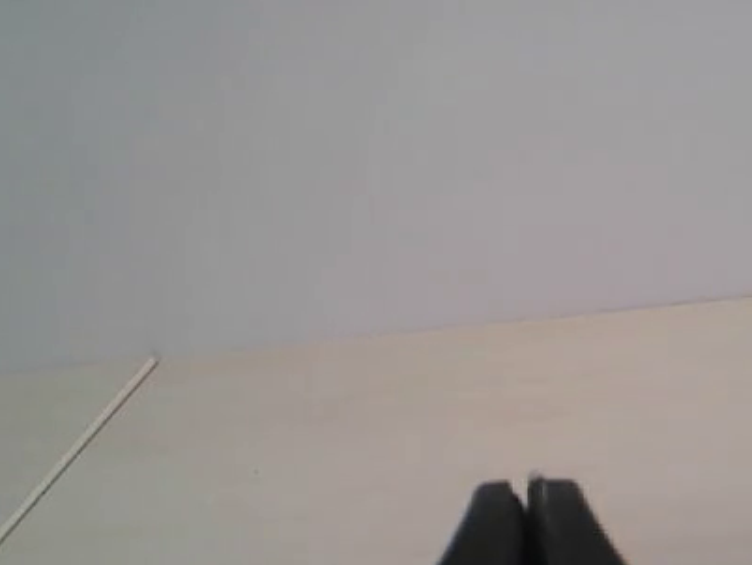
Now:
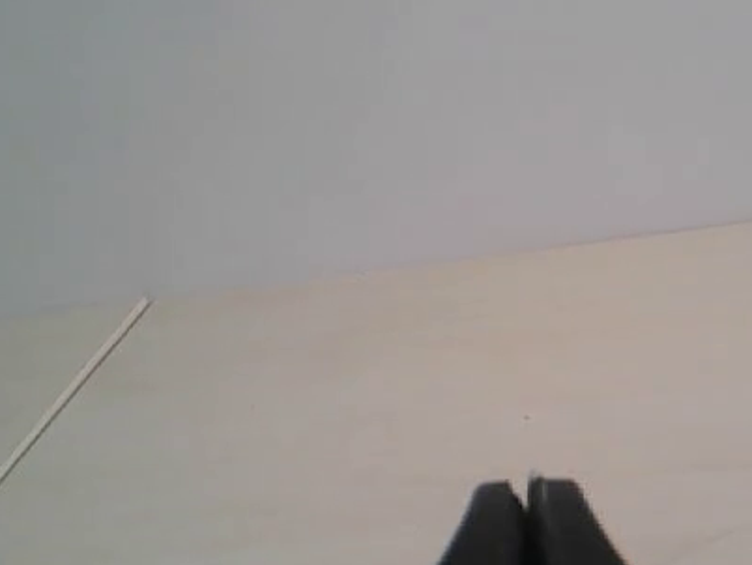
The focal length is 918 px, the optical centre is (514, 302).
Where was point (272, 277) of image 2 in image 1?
[279, 339]
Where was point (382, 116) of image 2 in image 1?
[394, 185]
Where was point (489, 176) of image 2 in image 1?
[496, 245]
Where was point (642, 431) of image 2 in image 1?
[644, 505]
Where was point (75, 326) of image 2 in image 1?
[82, 383]
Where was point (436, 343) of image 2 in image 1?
[440, 409]
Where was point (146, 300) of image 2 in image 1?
[153, 358]
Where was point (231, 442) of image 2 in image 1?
[233, 505]
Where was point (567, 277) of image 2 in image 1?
[571, 346]
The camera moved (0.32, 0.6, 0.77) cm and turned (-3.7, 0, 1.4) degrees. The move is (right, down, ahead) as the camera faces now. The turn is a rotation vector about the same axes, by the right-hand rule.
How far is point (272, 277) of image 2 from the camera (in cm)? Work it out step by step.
Same point in image 1: (279, 339)
Lens distortion: small
Corrected for the turn = (279, 339) rotated by (3.7, 0, -1.4) degrees = (279, 285)
Disparity in y = 285 - 277 = 8 px, too small to triangulate
Estimated depth ≈ 69.6 cm
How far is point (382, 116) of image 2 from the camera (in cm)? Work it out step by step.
Same point in image 1: (394, 185)
Lens distortion: small
Corrected for the turn = (394, 185) rotated by (3.7, 0, -1.4) degrees = (389, 127)
Disparity in y = 127 - 116 = 11 px
Pixels from centre = 127 - 302 = -175 px
Depth = (focal length × move down - pixels from centre × move ahead) / disparity = (918 × 0.6 - (-175) × 0.77) / 11 = (550.8 - (-134.75)) / 11 = 685.55 / 11 = 62.3 cm
